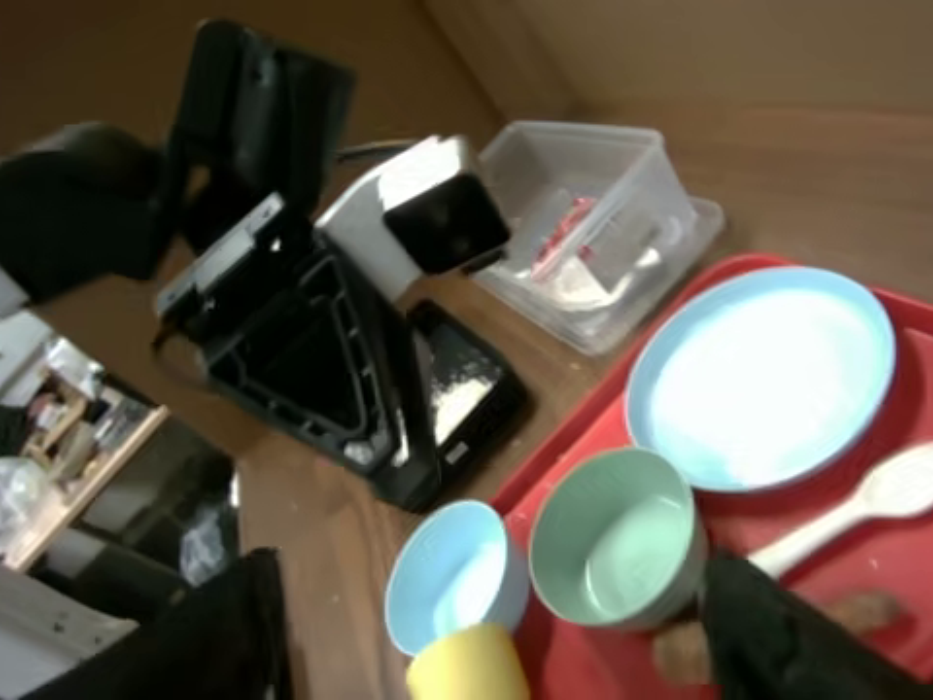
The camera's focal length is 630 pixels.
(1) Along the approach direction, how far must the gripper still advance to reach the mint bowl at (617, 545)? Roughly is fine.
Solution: 27 cm.
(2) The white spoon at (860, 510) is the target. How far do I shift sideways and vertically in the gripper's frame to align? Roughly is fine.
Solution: 20 cm to the right / 15 cm down.
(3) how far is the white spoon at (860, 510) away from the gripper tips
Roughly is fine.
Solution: 32 cm.
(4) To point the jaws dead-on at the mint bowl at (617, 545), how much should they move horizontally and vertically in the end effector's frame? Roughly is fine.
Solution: 8 cm to the right / 23 cm down.
